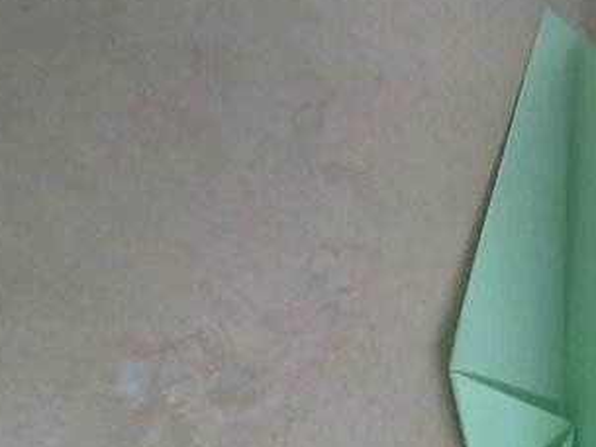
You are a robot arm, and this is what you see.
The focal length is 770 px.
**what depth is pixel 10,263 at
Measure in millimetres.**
Estimated at 129 mm.

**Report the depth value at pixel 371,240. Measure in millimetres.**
The camera is 171 mm from pixel 371,240.

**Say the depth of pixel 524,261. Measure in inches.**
Around 7.9 in.

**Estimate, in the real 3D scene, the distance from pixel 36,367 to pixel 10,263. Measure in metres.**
That's roughly 0.018 m.

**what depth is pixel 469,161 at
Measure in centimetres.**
Roughly 18.6 cm.

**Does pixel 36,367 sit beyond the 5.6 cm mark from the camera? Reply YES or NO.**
YES

